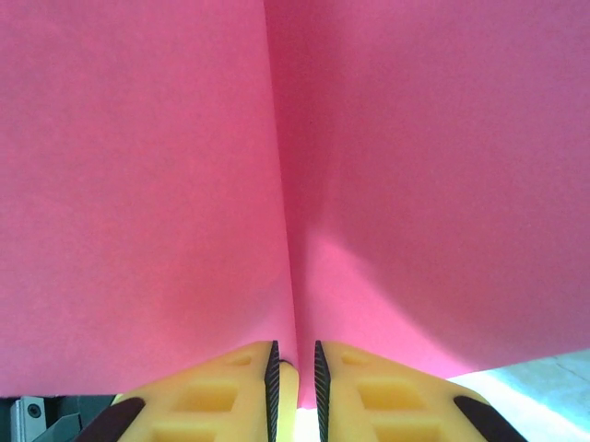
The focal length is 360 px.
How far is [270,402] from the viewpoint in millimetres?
81

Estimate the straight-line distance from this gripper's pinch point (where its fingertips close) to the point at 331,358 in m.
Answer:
0.018

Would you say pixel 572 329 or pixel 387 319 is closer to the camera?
pixel 572 329

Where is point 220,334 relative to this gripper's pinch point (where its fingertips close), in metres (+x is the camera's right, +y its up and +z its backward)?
(-0.023, 0.001, -0.017)

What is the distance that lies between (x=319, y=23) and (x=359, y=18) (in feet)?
0.035

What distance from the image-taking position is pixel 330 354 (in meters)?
0.080

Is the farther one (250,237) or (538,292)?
(250,237)

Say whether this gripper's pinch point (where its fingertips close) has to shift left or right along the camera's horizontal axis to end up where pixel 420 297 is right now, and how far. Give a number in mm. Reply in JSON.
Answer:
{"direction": "right", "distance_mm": 34}

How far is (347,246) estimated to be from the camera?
0.110 metres

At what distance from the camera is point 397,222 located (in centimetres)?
9.7

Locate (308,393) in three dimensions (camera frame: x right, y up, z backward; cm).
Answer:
(0.6, -6.2, -13.1)

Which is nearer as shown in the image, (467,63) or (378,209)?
(467,63)

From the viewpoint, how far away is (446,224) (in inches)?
3.50

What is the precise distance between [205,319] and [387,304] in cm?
5.4

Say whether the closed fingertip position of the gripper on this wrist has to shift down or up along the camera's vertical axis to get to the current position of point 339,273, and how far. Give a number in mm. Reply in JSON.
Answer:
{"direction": "up", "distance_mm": 19}

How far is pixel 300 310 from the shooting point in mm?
120

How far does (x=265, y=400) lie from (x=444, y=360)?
5.5cm

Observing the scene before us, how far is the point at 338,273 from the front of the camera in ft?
0.372

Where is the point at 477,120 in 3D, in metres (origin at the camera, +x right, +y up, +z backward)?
(0.040, 0.022, -0.077)

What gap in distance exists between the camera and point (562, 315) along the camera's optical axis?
74mm

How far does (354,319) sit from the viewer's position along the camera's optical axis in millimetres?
115

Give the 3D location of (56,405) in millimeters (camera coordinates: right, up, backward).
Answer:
(-94, -74, -144)

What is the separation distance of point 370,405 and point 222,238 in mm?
57

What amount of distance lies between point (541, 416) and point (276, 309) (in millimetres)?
73
